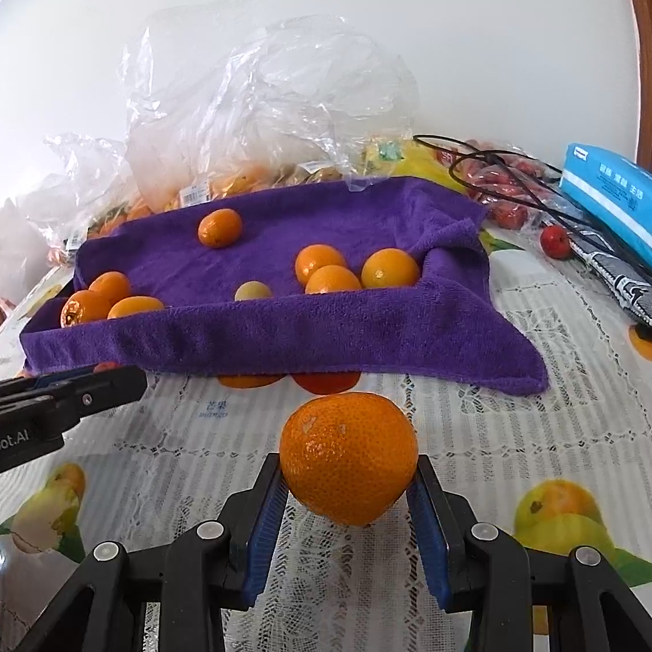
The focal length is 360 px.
> Suppose a robot drags the blue tissue pack a little to the right. Relative to the image, is that away from the centre or toward the centre?
Away from the centre
> Sliding a ruler held flat across the picture from its bottom edge upward, which of the blue tissue pack or the orange seen at [348, 450] does the ruler reach first?
The orange
> If x-coordinates increased from the right edge toward the left edge, would the orange seen at [348, 450] have a higher x-coordinate than the blue tissue pack?
Yes
> If you slide a card upward over the picture from the bottom, which of the orange seen at [348, 450] or the blue tissue pack disappears later?
The blue tissue pack
> If the image were mirrored left to right before planning, on which side, right or left, would the purple towel seen at [442, 328] appear?
Left
